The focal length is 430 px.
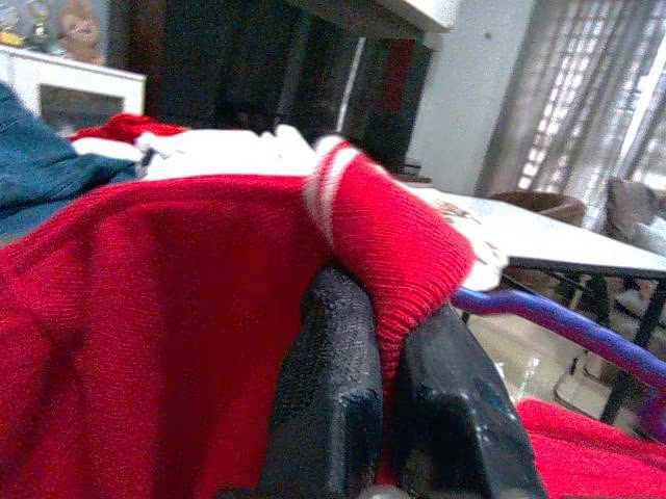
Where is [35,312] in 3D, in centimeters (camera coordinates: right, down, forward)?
(-7.7, 1.6, 10.8)

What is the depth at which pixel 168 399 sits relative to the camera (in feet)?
0.370

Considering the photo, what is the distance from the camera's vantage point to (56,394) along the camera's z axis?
116 millimetres

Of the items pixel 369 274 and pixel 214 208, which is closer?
pixel 369 274

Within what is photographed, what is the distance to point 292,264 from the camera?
9.2 cm

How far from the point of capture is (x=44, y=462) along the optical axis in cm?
11.9

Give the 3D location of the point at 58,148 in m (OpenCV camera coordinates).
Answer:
(-0.377, -0.138, 0.570)

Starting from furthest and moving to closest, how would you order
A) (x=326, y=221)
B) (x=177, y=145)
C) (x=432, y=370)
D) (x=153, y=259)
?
(x=177, y=145), (x=153, y=259), (x=326, y=221), (x=432, y=370)

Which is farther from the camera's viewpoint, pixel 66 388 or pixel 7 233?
pixel 7 233

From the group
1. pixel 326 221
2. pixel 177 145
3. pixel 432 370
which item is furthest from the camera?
pixel 177 145

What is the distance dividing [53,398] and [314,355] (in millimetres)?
97

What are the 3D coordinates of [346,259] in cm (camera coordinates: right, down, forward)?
(0.2, 0.2, 7.5)

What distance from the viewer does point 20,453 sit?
117mm

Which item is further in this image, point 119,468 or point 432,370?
point 119,468

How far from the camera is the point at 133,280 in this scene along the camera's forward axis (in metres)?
0.104

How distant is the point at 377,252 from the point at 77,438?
108 mm

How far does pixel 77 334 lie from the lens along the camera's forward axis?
110mm

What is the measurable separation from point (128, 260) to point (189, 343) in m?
0.026

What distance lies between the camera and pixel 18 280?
10.8cm

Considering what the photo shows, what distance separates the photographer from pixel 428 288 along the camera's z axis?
0.066m

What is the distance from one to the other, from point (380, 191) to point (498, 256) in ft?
2.118

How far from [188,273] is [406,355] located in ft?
0.209

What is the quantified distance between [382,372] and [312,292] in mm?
18
